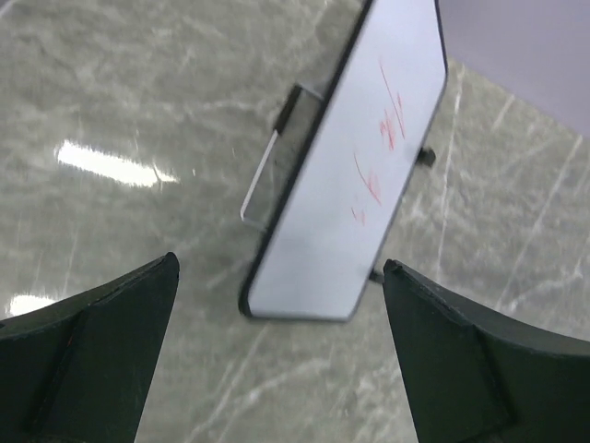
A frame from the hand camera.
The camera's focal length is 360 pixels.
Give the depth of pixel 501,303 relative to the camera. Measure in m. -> 0.499 m
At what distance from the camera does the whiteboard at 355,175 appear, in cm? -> 28.5 cm
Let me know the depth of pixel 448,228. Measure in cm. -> 45.6 cm
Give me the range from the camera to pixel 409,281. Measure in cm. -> 11.6 cm
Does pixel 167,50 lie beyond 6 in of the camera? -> yep
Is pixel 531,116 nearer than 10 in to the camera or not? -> nope
